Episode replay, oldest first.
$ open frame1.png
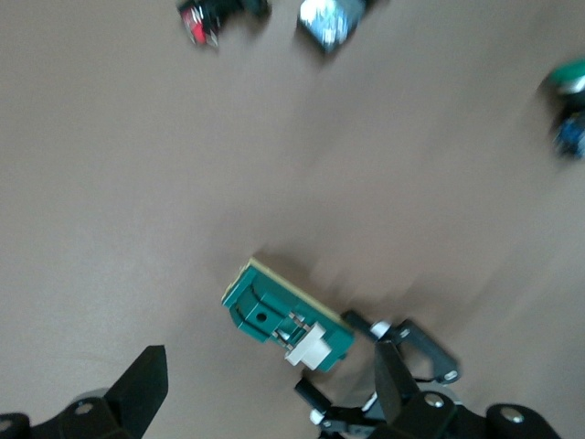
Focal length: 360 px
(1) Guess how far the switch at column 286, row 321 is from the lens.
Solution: I'd say 30.5 centimeters.
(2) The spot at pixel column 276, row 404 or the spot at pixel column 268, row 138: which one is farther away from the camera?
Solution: Farther: the spot at pixel column 276, row 404
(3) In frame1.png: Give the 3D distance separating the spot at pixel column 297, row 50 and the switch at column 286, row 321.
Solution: Best guess: 22.3 centimeters.
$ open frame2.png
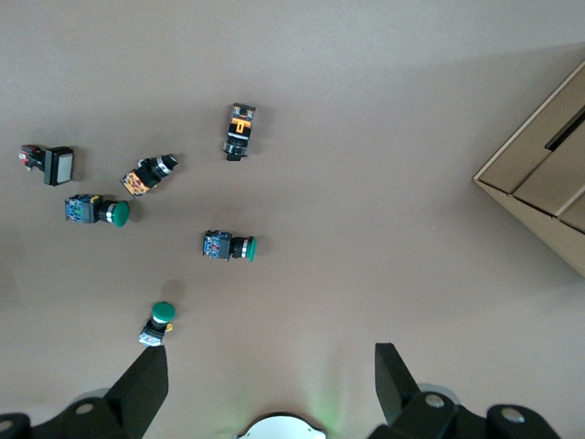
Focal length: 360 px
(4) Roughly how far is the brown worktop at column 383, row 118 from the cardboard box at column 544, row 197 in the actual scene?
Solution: Best guess: 22.4 centimeters.
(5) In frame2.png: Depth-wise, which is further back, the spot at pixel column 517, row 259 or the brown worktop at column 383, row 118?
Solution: the spot at pixel column 517, row 259
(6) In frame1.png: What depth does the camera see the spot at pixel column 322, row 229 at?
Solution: Roughly 32.1 centimeters from the viewpoint.
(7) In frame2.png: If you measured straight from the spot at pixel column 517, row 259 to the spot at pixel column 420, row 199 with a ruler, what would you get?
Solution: I get 21.8 centimeters.
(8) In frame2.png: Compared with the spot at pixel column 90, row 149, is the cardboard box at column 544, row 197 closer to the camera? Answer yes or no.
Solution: yes
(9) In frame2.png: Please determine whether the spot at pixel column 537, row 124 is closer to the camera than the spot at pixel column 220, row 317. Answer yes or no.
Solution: yes
